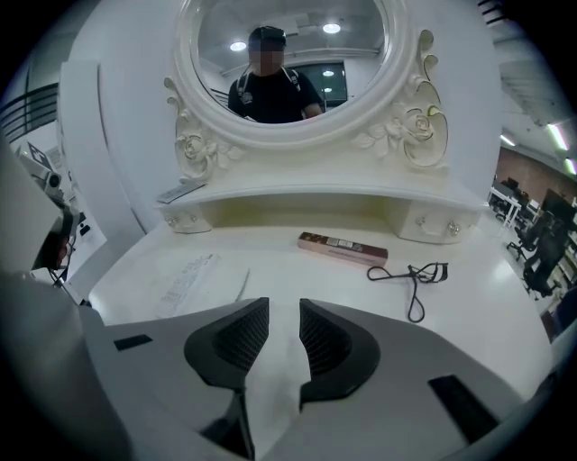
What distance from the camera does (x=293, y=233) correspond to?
24.9 centimetres

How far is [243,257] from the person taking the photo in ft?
0.693

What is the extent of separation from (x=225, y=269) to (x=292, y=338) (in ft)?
0.441

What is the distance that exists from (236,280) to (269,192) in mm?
136

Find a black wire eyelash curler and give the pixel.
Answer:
[414, 275]

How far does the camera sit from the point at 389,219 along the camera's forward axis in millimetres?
234

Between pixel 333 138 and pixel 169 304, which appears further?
pixel 333 138

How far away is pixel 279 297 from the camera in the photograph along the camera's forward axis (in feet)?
0.485

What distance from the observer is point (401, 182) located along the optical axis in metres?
0.170

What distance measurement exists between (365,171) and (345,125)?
98 millimetres

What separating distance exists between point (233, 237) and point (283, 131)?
0.756 feet

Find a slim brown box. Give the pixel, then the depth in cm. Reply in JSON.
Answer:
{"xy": [343, 247], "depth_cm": 17.7}

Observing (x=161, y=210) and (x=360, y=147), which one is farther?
(x=161, y=210)

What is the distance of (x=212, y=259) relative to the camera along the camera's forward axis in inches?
7.79

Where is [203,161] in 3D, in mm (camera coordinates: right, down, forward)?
(-220, -182, 301)

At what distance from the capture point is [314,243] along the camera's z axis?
0.637 feet

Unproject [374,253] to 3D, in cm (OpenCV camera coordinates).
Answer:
(11.3, 2.9, 15.8)

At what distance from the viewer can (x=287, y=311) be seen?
13.2 cm

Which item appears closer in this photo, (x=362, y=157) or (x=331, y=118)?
(x=331, y=118)
